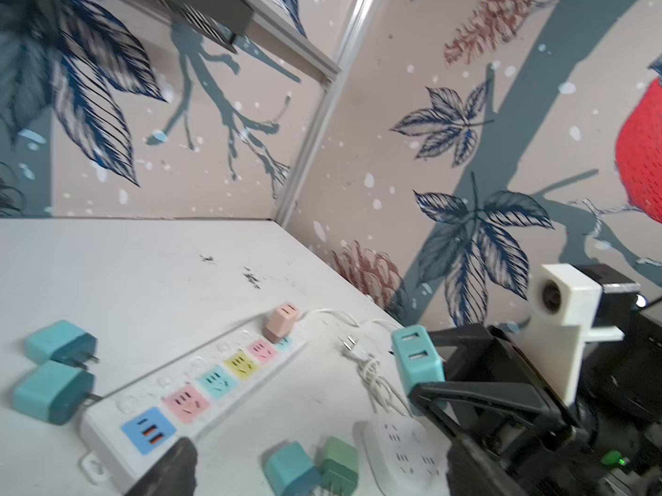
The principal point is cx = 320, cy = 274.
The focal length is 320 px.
1. Estimate the power strip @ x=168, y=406's position minus the fingertip point, component-wise along the camera axes x forward, y right, z up, in inches.
8.4, -5.8, -2.9
